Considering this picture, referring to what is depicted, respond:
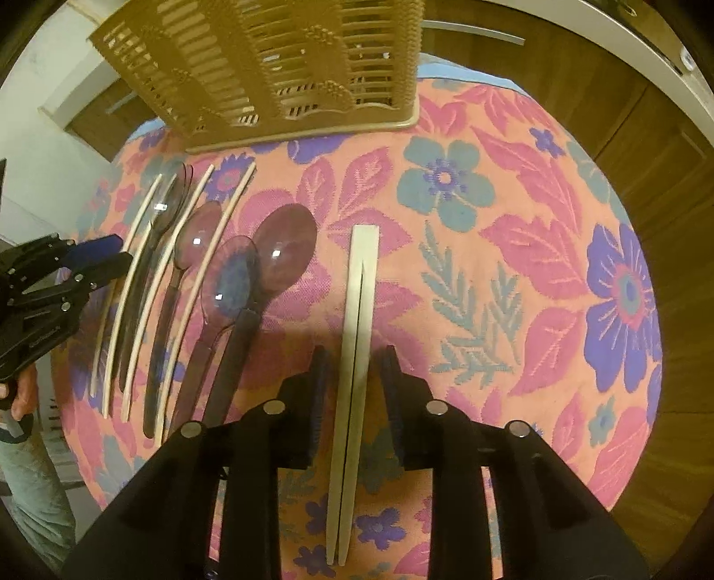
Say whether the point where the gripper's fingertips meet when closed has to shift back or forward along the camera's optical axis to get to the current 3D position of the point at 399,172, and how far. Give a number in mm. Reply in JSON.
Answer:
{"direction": "forward", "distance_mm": 21}

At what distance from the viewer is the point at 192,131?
0.499ft

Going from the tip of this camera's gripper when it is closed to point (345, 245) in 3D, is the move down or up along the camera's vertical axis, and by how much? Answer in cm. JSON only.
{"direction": "up", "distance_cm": 6.1}

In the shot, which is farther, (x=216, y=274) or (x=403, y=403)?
(x=216, y=274)

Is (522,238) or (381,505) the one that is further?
(522,238)

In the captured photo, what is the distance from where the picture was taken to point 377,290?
0.446 feet

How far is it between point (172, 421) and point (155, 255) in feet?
0.374

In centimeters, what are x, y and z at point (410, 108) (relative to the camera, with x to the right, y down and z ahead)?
(3.5, -11.6, 14.4)

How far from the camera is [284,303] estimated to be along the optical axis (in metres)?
0.140

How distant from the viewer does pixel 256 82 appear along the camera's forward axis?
11.5 centimetres

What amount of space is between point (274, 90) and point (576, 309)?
217 millimetres

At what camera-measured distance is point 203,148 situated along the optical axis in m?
0.170

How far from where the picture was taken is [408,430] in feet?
0.236

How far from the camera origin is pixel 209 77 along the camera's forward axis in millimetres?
105

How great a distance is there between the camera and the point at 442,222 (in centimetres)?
14.1

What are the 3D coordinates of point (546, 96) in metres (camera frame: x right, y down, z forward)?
(0.265, -0.270, 0.235)

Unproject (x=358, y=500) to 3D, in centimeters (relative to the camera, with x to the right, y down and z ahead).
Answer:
(0.1, 11.0, 11.3)

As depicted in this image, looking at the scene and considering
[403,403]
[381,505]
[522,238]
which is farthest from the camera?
[522,238]

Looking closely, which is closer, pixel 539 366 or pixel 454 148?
pixel 539 366

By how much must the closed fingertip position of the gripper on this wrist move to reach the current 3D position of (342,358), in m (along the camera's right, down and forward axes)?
(-0.008, -0.004, 0.001)

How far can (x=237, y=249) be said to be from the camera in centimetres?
15.0

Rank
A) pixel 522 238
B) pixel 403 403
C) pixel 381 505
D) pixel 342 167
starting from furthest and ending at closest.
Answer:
pixel 342 167, pixel 522 238, pixel 381 505, pixel 403 403

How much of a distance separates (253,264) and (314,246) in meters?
0.036

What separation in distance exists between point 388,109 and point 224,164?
0.393 feet

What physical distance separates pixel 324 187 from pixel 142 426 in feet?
0.680

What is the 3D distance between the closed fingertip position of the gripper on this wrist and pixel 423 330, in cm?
3.6

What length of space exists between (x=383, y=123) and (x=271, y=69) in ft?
0.262
